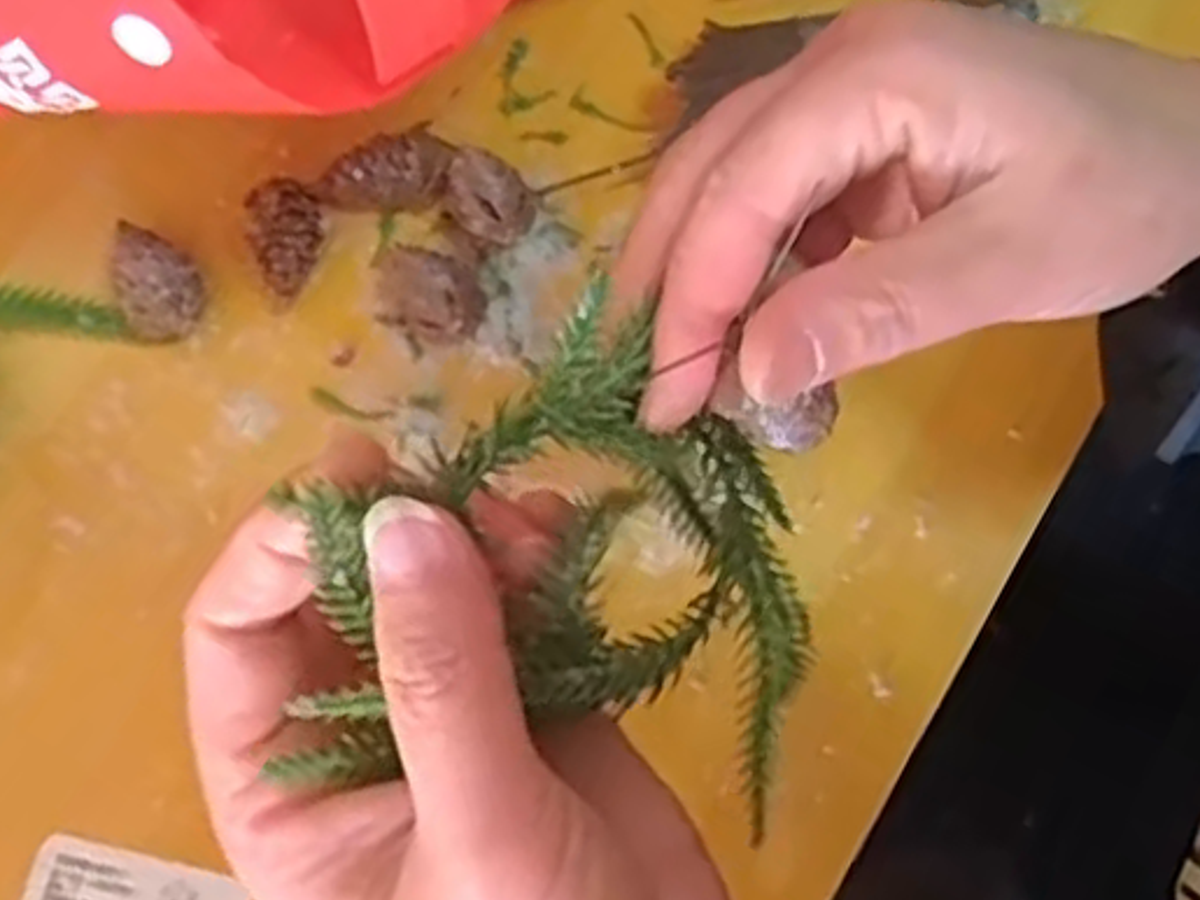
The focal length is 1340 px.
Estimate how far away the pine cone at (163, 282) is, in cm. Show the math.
Opposite edges: (156, 233), (156, 344)
Actual size ≈ 3.2 cm
Size in pixels = 344 − 233 = 111 px
Depth = focal length × actual size / size in pixels = 1340 × 3.2 / 111 = 38.6 cm
